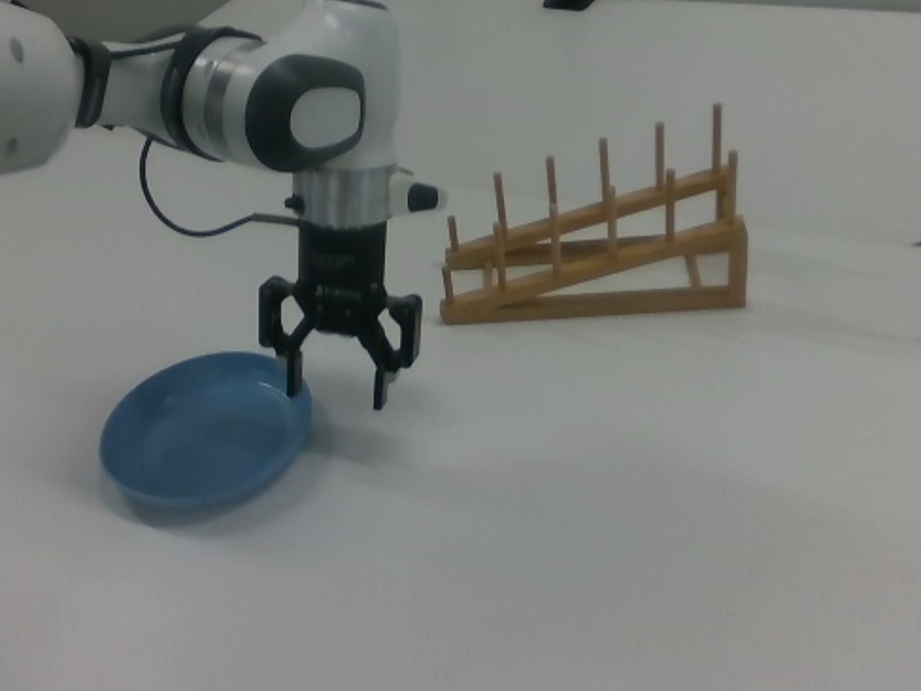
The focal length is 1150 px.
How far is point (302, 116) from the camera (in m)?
0.832
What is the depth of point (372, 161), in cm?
91.7
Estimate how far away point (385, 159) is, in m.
0.928
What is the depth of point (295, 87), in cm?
82.2
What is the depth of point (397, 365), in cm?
98.3
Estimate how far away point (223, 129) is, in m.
0.837
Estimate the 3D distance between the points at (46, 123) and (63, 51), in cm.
4.6
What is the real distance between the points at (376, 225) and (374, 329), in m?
0.096
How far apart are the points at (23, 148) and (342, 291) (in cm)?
36.0
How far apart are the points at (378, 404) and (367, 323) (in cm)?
7.4
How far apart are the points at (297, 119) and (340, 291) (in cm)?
19.6
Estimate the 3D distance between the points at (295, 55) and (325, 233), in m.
0.167
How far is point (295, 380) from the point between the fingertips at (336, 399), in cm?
4.0
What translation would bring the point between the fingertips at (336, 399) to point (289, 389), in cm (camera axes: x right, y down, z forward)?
-4.2, -0.9, -0.2
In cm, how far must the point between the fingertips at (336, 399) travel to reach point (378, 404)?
4.3
